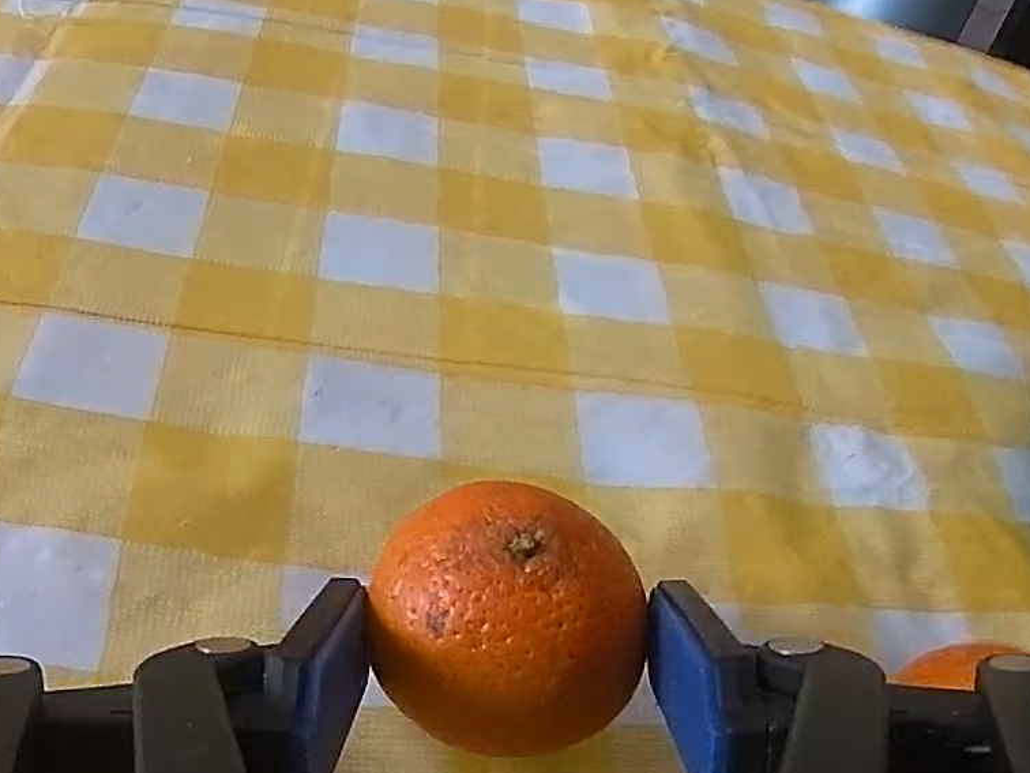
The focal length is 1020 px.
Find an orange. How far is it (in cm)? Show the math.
Pixel: (507, 612)
Edges: (368, 618), (647, 618)
Size in the image = 647 - 368 = 279 px
True size ≈ 4.0 cm
Depth = focal length · true size / size in the image = 1020 · 4.0 / 279 = 14.6 cm
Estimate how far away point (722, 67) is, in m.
0.400
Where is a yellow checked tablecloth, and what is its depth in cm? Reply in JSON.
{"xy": [106, 217], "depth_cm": 24.5}
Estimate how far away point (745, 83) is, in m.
0.396
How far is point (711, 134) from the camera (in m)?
0.354
